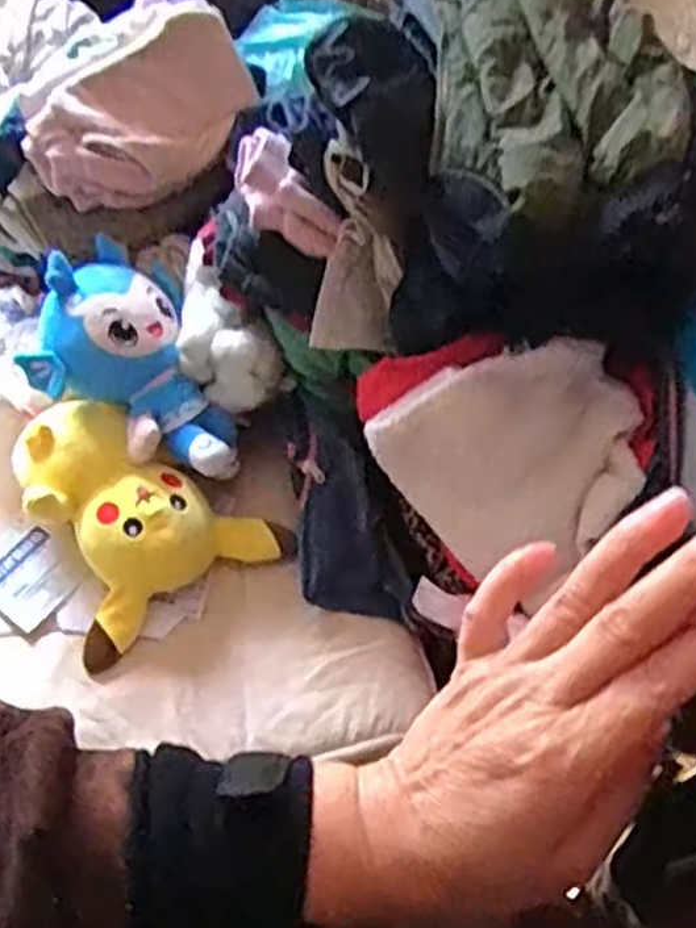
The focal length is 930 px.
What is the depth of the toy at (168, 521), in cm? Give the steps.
Edge pixels: (55, 402), (176, 592)
True span: about 24.3 cm
Span in pixels = sqrt((176 - 55)^2 + (592 - 402)^2) = 225 px
Depth = focal length * true span / span in pixels = 930 * 24.3 / 225 = 100.4 cm
